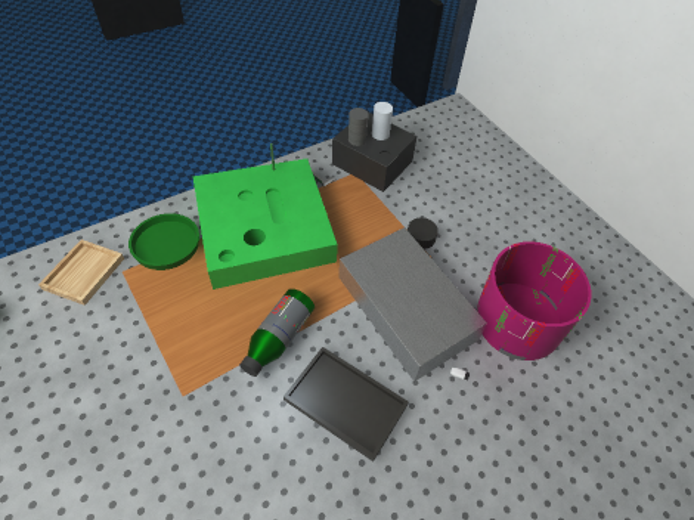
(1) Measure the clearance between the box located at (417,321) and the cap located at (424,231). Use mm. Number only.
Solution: 17
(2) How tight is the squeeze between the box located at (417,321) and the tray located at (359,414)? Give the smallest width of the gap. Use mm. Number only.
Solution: 36
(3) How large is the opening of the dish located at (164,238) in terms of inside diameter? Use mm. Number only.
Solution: 103
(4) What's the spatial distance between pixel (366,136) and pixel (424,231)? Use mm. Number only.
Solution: 229
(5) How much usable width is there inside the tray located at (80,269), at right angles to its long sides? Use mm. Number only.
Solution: 67
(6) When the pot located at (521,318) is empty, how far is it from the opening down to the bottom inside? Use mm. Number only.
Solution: 113
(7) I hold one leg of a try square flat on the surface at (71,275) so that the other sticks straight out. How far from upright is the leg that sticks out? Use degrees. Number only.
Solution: 0
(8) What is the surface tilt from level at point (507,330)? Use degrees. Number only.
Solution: 89
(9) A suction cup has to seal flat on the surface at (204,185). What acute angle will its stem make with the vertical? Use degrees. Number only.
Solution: 0
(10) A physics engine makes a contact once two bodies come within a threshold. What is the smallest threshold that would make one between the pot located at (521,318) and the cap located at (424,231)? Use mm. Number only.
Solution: 127
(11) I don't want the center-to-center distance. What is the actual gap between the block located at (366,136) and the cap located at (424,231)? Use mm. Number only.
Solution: 102
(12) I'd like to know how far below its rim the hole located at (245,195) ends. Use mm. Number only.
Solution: 7
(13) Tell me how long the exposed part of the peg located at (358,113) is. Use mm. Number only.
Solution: 64
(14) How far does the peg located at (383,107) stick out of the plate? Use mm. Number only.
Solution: 66
